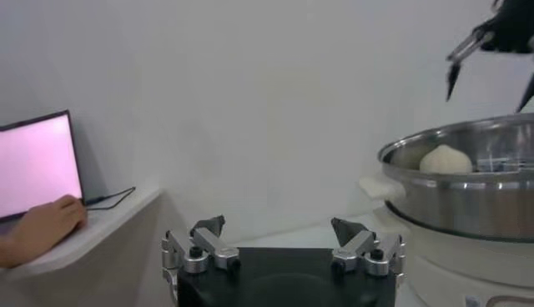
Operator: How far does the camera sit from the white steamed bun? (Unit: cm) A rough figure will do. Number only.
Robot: 45
